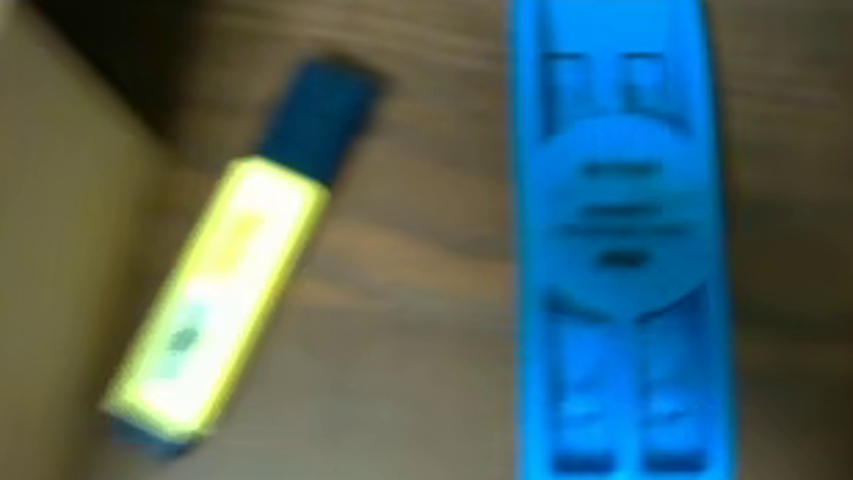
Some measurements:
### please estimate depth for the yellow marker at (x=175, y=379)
0.239 metres

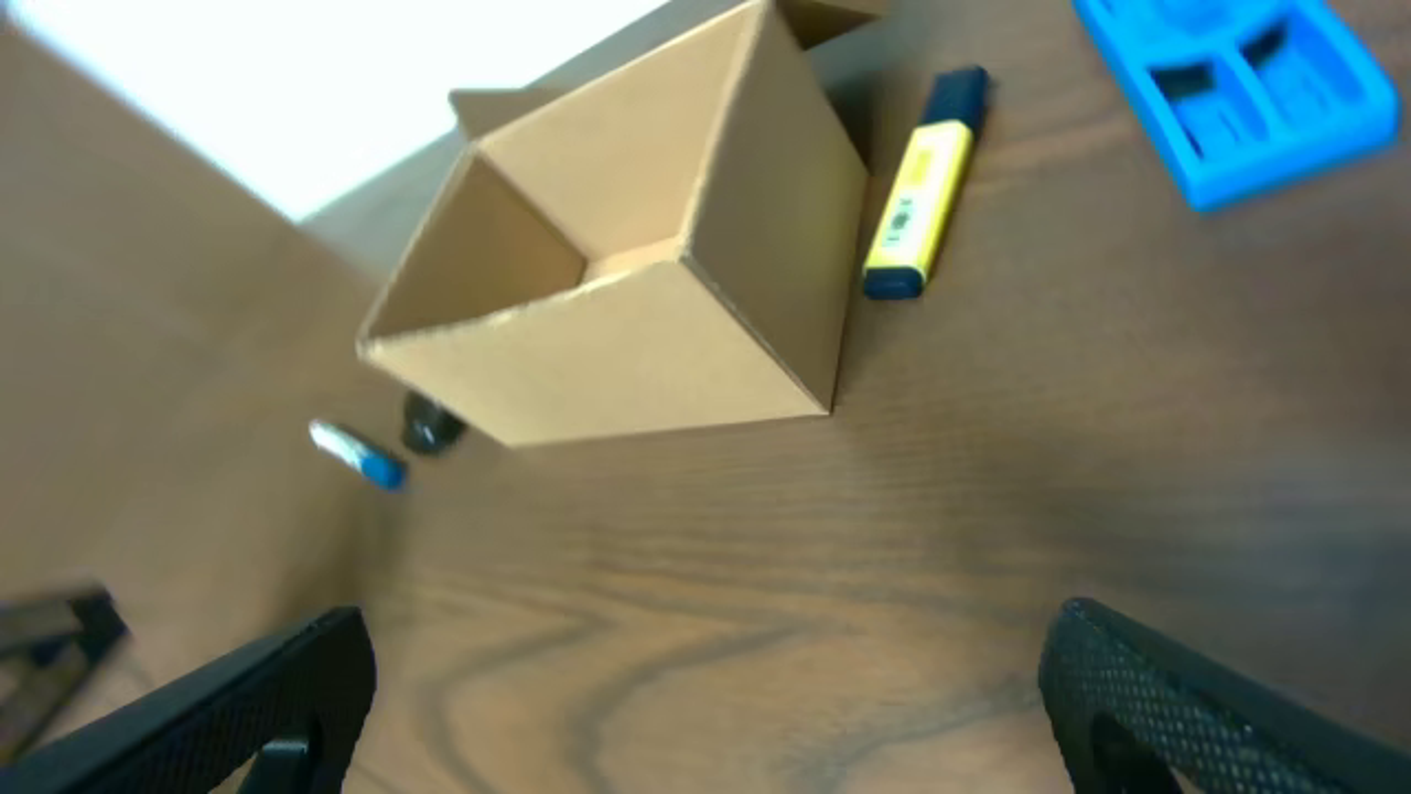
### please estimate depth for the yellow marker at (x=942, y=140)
0.298 metres

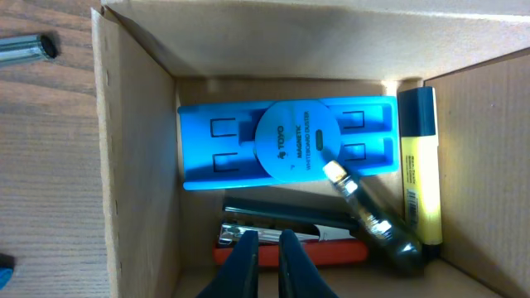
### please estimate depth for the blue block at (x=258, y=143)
0.162 metres

